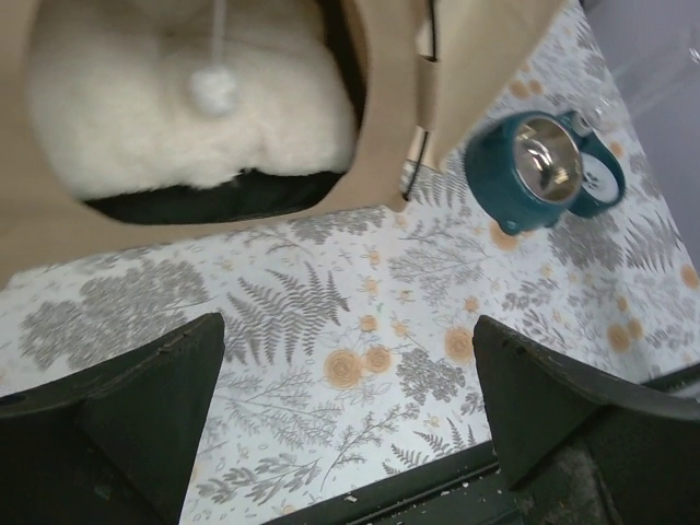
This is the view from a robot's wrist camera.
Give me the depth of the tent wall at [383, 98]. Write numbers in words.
thirty-six centimetres
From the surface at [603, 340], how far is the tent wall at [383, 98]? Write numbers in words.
forty-five centimetres
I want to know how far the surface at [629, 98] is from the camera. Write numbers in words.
eighty centimetres
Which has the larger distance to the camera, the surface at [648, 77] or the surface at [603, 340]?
the surface at [648, 77]
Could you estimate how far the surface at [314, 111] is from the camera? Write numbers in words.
forty centimetres
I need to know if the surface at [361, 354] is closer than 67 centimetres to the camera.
yes
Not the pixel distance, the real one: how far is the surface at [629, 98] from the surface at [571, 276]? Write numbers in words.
forty-five centimetres
